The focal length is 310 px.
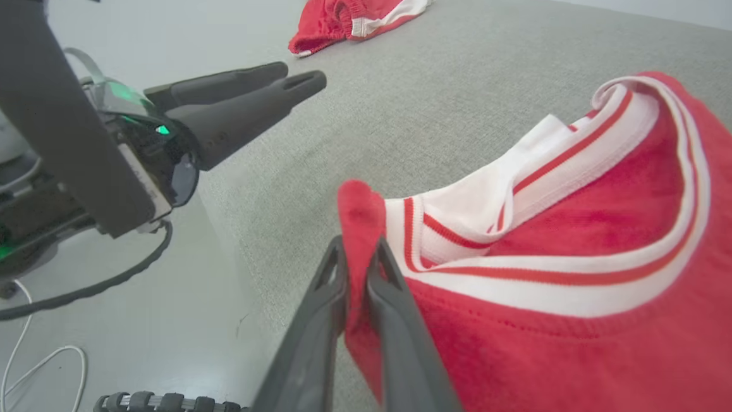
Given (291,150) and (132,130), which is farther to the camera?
(291,150)

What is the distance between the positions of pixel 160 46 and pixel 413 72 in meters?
0.839

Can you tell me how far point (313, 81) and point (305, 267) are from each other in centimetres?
11.3

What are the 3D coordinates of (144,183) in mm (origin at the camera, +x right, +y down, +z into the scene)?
(-90, -9, 126)

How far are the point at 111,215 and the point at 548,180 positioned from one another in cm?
18.7

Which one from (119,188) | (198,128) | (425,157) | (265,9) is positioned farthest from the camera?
(265,9)

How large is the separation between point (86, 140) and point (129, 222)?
0.109 feet

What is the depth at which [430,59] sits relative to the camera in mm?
329

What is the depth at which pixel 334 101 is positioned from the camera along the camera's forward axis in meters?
0.340

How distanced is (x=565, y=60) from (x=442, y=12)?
0.241m

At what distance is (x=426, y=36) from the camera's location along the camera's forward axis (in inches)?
15.08

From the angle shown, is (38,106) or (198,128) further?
(198,128)

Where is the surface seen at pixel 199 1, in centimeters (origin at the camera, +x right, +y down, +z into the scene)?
(-43.6, -53.6, 84.4)

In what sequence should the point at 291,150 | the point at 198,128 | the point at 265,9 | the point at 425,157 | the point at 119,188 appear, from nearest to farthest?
the point at 119,188
the point at 198,128
the point at 425,157
the point at 291,150
the point at 265,9

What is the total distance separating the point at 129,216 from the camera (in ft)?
0.399

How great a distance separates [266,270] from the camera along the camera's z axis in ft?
0.714

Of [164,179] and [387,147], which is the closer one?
[164,179]

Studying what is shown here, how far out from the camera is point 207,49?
0.901 metres

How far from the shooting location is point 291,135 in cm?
32.7

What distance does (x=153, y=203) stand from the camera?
0.130 m

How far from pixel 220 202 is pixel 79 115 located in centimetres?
20.3

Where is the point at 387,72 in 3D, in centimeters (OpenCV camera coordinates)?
(2.3, -14.2, 34.2)

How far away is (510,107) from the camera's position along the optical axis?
23.1cm
